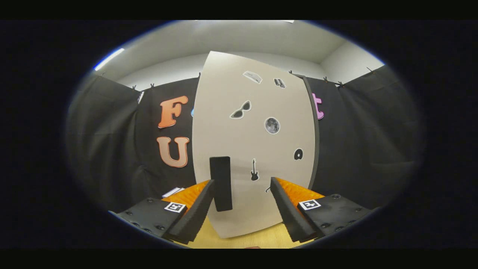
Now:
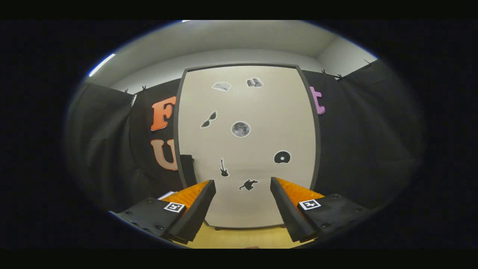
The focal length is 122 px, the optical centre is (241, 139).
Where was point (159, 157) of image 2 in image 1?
[164, 154]
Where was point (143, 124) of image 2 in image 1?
[149, 121]
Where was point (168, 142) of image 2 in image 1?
[176, 139]
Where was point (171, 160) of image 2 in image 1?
[177, 158]
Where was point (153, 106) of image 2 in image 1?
[161, 104]
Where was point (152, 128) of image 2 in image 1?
[159, 126]
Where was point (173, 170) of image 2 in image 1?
[178, 167]
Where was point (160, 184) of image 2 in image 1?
[163, 181]
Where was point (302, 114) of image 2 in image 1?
moved
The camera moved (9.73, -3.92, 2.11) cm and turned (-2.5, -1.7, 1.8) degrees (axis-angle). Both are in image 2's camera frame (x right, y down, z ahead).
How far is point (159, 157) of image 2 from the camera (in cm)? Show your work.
Same point in image 1: (164, 154)
Lens distortion: too large to triangulate
Depth ≈ 83.0 cm
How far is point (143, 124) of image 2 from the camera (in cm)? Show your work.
Same point in image 1: (149, 121)
Lens distortion: too large to triangulate
Depth ≈ 85.9 cm
